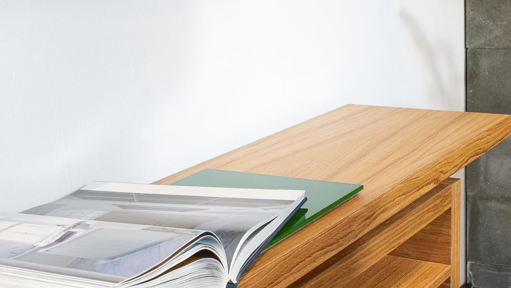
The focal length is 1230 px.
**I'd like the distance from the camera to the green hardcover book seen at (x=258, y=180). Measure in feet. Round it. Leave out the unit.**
5

